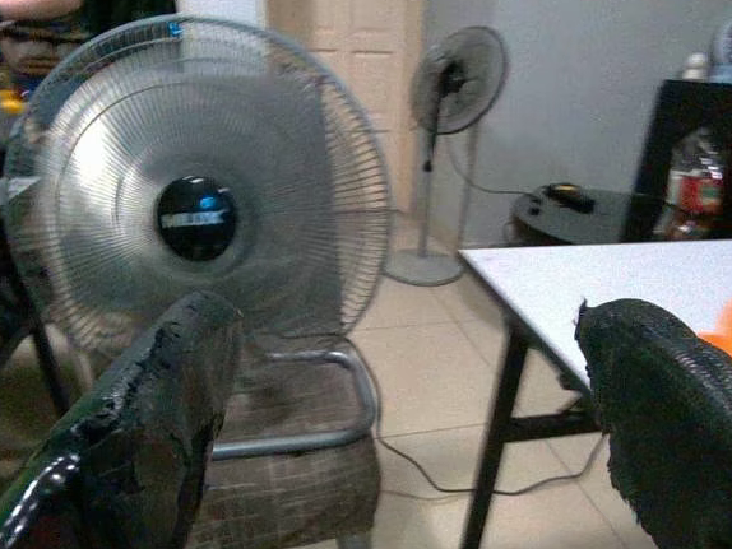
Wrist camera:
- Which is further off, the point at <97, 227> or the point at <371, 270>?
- Comparing the point at <371, 270> and the point at <97, 227>, the more distant object is the point at <371, 270>.
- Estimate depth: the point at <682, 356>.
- The range from the camera to the point at <682, 356> is 2.7 inches.
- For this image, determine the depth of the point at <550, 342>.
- Relative to the camera, the point at <550, 342> sits at a depth of 17.1 inches.
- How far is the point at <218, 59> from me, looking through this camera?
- The distance from the camera to the point at <218, 59> comes out to 20.5 inches.
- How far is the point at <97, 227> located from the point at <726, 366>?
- The point at <97, 227> and the point at <726, 366> are 21.9 inches apart.
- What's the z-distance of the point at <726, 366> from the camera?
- In camera coordinates, the point at <726, 366> has a depth of 2.6 inches.
